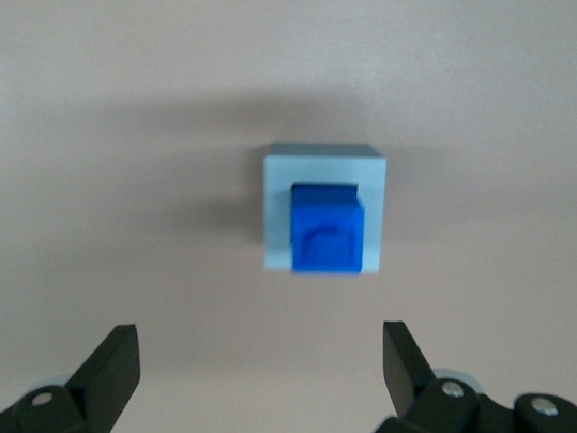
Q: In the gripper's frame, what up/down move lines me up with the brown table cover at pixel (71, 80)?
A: Up 11.3 centimeters.
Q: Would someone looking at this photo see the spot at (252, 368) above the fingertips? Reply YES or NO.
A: NO.
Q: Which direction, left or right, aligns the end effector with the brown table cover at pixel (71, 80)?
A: Left.
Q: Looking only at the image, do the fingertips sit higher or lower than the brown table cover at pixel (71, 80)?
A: Lower.
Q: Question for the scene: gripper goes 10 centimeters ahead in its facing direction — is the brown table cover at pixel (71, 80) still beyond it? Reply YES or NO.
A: YES.
